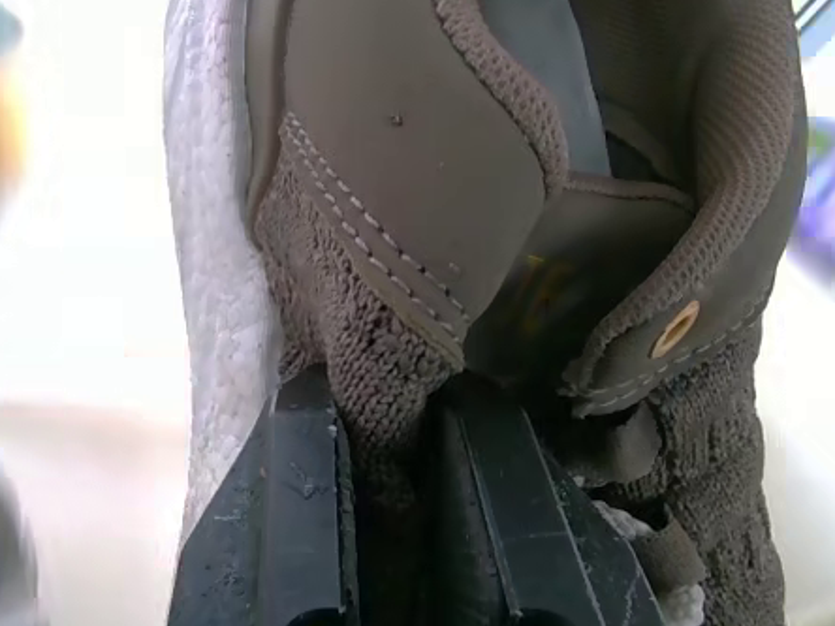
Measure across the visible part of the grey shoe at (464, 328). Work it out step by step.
Real size ≈ 7.7 cm
Opposite edges: (193, 341), (760, 314)
Size in the image = √((760 − 193)² + (341 − 314)²) = 568 px
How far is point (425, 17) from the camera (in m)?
0.077
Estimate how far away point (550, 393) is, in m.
0.091
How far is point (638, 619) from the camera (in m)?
0.059
